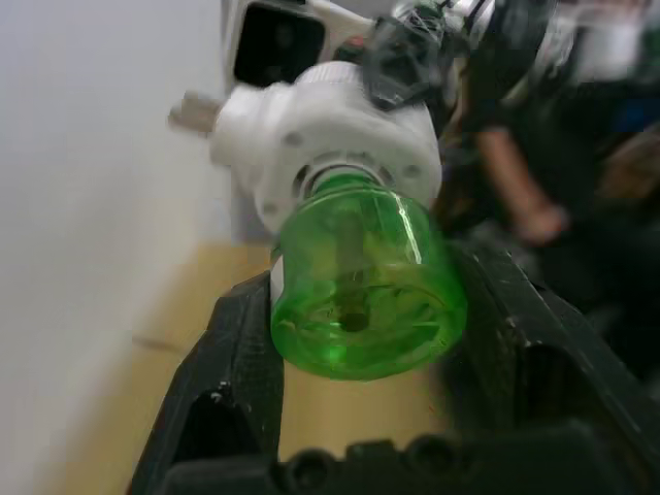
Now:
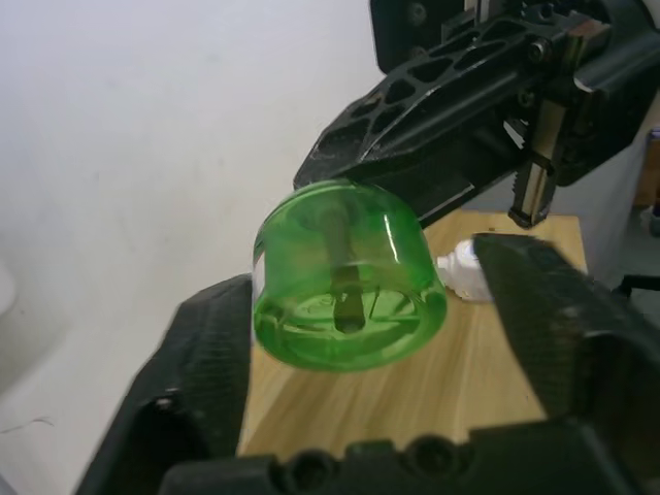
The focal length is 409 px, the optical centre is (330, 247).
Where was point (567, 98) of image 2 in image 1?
moved
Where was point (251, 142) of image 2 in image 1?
[113, 205]
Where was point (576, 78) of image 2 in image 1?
moved
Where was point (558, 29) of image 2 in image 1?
moved
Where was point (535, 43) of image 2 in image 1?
moved
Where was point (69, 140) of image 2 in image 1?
out of view
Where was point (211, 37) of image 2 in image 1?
[48, 99]
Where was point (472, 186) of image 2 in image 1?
moved
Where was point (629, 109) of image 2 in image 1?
moved
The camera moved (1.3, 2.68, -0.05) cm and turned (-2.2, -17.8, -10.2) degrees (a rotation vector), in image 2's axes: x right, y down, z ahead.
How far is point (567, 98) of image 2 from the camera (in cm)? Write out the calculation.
Match in image 1: it moved, so can't triangulate
Depth ≈ 9.7 cm
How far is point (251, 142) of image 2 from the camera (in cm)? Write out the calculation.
Match in image 1: (113, 205)
Lens distortion: small
Corrected for the turn = (113, 205) rotated by (2.2, 17.8, 10.2) degrees = (266, 170)
Shift in y = 170 - 142 = 28 px
Pixels from centre = 170 - 247 = -77 px
Depth = (focal length * move down - pixels from centre * move ahead) / shift = (409 * 2.68 - (-77) * (-0.05)) / 28 = (1096.12 - 3.85) / 28 = 1092.27 / 28 = 39.0 cm
